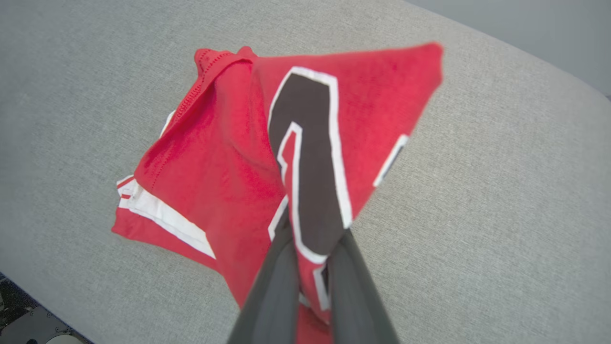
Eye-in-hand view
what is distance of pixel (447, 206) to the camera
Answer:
21.5 cm
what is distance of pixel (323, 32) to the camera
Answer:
26.7 cm
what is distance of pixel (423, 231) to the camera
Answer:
20.9 cm
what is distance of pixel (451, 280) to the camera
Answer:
20.0 cm
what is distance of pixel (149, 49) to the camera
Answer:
25.1 cm
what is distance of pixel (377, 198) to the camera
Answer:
21.4 cm
